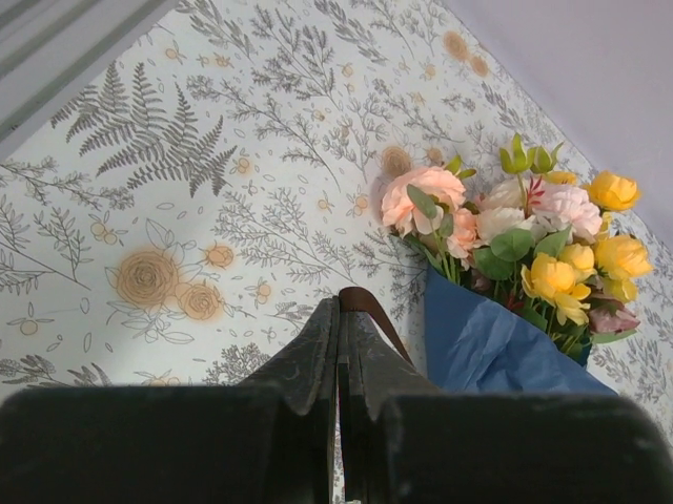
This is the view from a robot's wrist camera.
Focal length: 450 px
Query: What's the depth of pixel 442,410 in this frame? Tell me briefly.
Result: It's about 32 mm away.
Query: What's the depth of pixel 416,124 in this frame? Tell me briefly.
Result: It's about 491 mm away.
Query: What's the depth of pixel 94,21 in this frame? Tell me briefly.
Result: It's about 358 mm away.
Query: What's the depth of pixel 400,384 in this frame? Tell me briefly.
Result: It's about 79 mm away.
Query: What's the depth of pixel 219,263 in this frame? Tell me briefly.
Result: It's about 359 mm away.
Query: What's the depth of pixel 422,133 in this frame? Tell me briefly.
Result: It's about 491 mm away.
